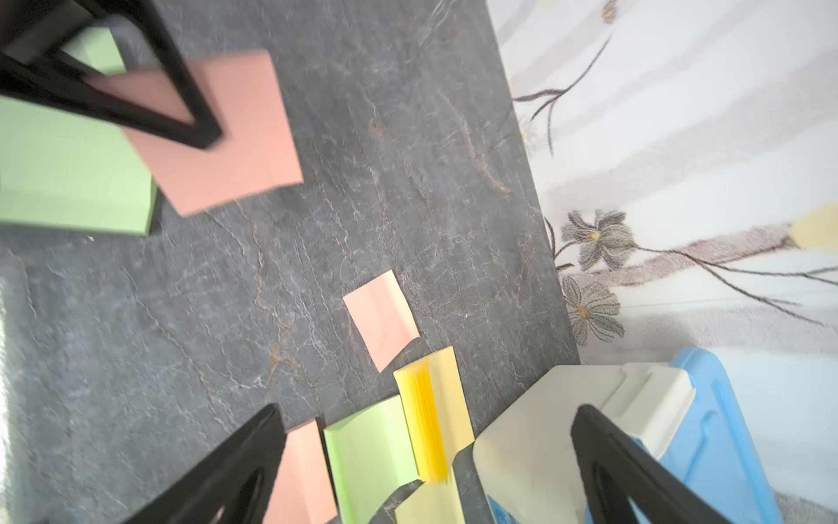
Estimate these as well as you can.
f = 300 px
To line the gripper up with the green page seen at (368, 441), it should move 2.2 in to the left and 7.3 in down.
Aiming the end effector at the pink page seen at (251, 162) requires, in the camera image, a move up.
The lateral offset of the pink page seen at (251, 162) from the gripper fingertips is 4.6 in to the left.
